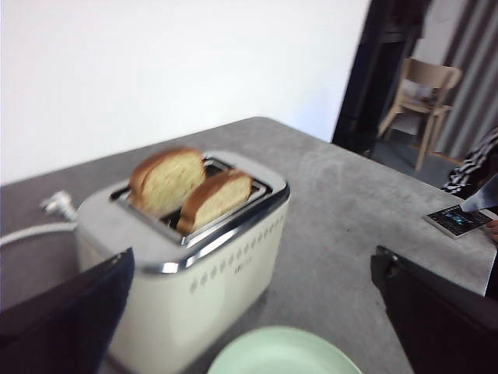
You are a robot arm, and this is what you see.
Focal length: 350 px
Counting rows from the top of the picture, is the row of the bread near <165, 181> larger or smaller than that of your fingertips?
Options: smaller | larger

smaller

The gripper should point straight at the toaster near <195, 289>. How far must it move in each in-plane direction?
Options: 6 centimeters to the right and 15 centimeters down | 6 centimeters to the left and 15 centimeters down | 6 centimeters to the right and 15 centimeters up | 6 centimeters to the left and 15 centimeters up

6 centimeters to the left and 15 centimeters down

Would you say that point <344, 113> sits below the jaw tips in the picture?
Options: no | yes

no

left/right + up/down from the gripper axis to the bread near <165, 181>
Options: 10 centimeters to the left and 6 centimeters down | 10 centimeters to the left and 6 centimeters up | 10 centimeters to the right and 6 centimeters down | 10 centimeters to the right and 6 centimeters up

10 centimeters to the left and 6 centimeters down

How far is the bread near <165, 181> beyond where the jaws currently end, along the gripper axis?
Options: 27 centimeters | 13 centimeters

27 centimeters

